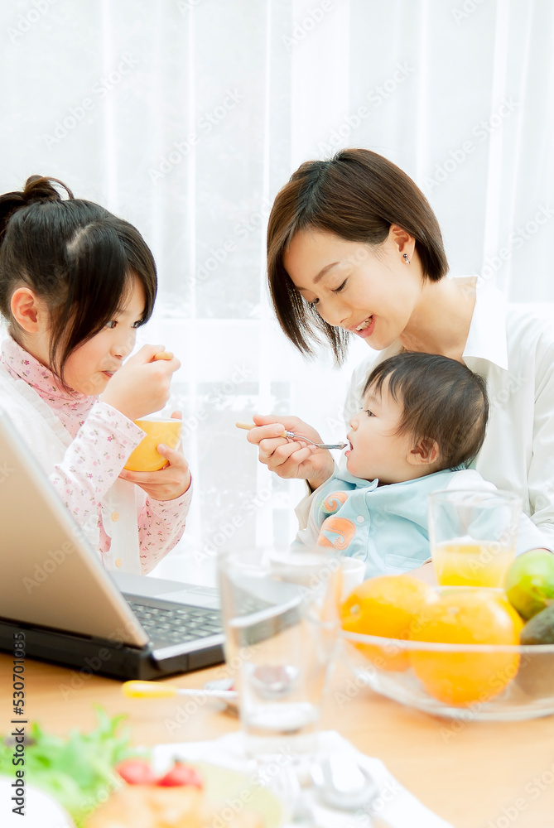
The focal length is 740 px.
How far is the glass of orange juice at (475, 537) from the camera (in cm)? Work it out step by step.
Edge pixels: (475, 489), (475, 586)
Real size parallel to the image plane: about 9.4 cm
Size in the image = 586 - 489 = 97 px
Distance from the camera = focal length * real size / size in the image = 740 * 9.4 / 97 = 71.7 cm
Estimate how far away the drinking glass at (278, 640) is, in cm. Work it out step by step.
Edge pixels: (276, 550), (276, 754)
Real size parallel to the image plane: about 12.8 cm
Size in the image = 754 - 550 = 204 px
Distance from the camera = focal length * real size / size in the image = 740 * 12.8 / 204 = 46.4 cm
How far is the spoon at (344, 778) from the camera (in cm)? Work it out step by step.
Edge pixels: (312, 782), (374, 782)
Real size parallel to the image plane: about 3.7 cm
Size in the image = 374 - 312 = 62 px
Distance from the camera = focal length * real size / size in the image = 740 * 3.7 / 62 = 44.2 cm
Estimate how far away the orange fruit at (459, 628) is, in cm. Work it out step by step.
Edge pixels: (466, 589), (466, 706)
Real size parallel to the image plane: about 8.8 cm
Size in the image = 706 - 589 = 117 px
Distance from the camera = focal length * real size / size in the image = 740 * 8.8 / 117 = 55.7 cm
